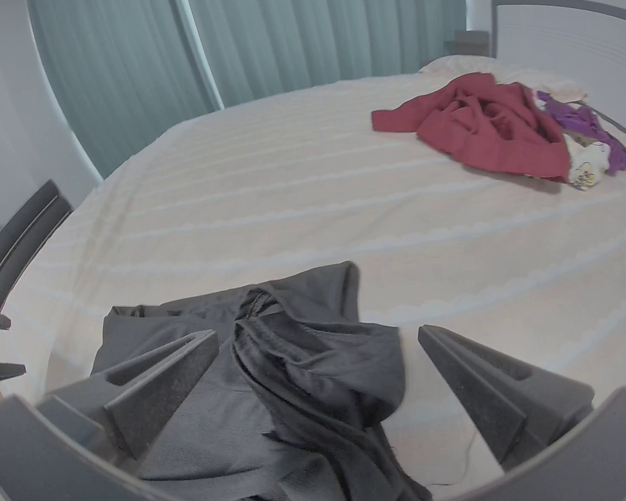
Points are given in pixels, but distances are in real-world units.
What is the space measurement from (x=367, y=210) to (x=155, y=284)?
0.934 ft

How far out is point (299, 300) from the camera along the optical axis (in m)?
0.18

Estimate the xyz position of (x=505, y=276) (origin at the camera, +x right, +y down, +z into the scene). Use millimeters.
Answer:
(182, 30, 167)

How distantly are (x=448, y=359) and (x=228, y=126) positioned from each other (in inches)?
34.64

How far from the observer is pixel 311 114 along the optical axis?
1.920ft

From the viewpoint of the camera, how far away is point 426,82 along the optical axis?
686mm

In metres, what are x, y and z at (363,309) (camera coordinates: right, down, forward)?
(0.042, 0.051, 0.184)

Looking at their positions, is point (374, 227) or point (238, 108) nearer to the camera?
point (374, 227)

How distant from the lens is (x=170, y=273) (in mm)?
254

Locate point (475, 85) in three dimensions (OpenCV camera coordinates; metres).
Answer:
(0.320, -0.309, 0.289)

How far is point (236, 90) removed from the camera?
1.19m

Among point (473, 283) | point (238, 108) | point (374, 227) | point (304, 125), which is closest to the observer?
point (473, 283)

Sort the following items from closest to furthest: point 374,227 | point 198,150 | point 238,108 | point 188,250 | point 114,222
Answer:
point 374,227, point 188,250, point 114,222, point 198,150, point 238,108

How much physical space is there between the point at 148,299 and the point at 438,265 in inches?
12.93

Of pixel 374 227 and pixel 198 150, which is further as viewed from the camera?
pixel 198 150

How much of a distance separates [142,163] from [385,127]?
2.818 ft

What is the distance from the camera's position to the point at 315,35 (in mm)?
946

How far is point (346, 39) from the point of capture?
96.1 centimetres

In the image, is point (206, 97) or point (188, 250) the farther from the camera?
point (206, 97)

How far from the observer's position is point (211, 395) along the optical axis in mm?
136

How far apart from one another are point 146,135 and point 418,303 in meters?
2.12

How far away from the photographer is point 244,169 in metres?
0.40

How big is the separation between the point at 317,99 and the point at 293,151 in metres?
0.49
